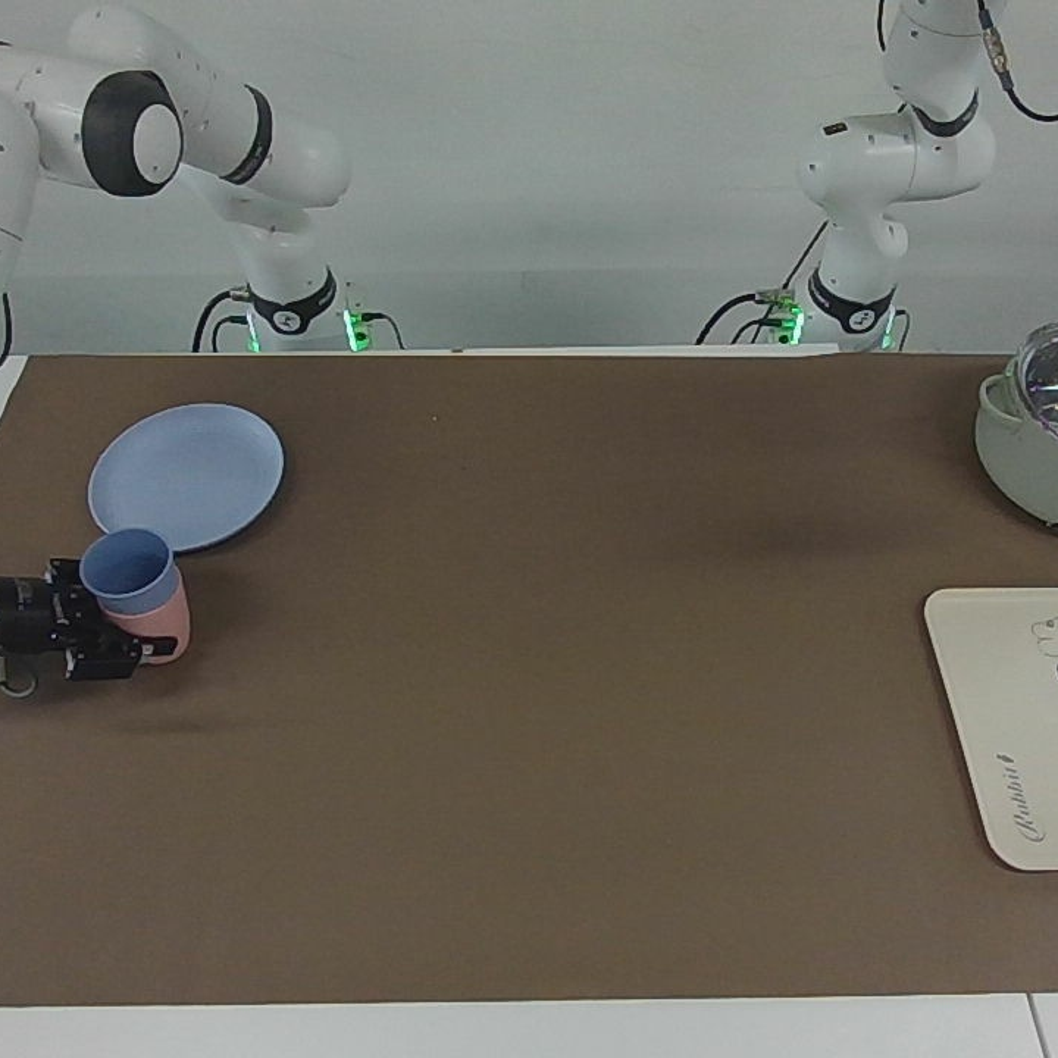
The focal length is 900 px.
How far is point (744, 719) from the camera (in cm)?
94.2
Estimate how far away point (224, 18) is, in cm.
145.7
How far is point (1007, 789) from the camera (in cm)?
89.5
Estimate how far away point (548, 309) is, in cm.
197.8
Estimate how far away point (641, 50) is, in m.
1.531
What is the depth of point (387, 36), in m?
1.491
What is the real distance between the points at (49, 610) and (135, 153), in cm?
41.9
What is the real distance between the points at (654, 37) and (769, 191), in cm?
38.9
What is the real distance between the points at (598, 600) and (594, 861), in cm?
28.7
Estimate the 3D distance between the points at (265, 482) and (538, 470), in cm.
33.3
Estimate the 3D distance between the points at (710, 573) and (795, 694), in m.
0.170
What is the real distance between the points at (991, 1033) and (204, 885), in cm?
70.9
